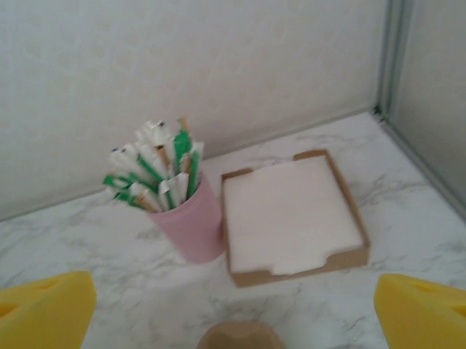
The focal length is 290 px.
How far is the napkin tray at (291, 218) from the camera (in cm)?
46.3
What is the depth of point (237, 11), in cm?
49.6
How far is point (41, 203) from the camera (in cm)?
73.5
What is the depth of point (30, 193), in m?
0.72
